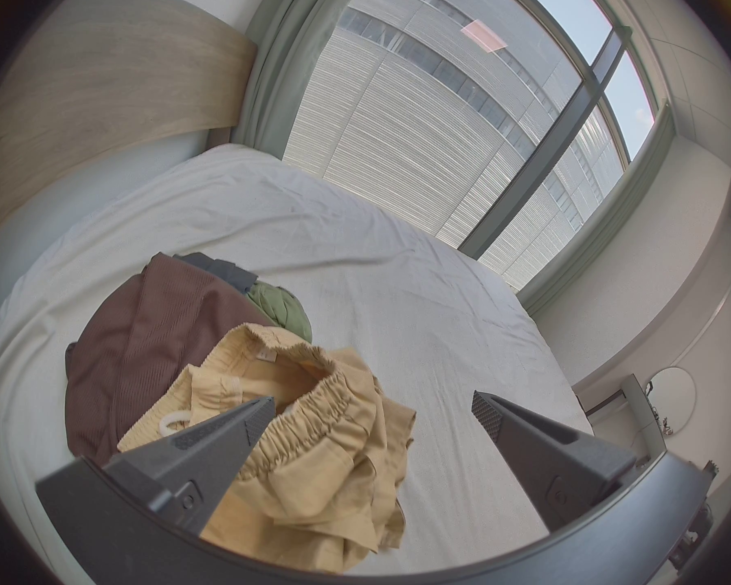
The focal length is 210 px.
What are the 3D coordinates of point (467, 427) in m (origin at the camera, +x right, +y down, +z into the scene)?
(0.202, 0.268, 0.348)

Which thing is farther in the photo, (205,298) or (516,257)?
(516,257)

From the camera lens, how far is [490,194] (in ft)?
3.970

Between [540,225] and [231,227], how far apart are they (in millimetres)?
1862

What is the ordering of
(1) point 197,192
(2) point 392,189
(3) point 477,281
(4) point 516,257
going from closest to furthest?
(1) point 197,192
(3) point 477,281
(2) point 392,189
(4) point 516,257

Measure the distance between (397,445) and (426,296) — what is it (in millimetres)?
480

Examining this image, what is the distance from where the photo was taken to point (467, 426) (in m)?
0.349

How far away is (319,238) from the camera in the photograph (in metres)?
0.548

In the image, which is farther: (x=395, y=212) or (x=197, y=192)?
(x=395, y=212)

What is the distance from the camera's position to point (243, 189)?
0.539 metres

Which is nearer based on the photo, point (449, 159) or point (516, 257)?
point (449, 159)

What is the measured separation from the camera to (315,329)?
0.350 metres

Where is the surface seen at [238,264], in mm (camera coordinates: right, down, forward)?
(-233, -51, 352)

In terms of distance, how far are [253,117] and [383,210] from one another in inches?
30.90

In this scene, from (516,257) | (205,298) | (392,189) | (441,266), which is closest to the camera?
(205,298)

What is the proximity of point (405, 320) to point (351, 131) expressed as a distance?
1.022 m

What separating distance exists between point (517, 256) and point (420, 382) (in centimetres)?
160.3

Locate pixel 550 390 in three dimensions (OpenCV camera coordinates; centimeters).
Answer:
(73.4, 39.2, 61.8)

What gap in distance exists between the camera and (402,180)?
1126mm

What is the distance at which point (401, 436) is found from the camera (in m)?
0.186

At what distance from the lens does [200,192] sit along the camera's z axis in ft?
1.406

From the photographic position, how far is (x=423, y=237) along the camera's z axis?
1063 millimetres

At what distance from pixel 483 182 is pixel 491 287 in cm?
67.8
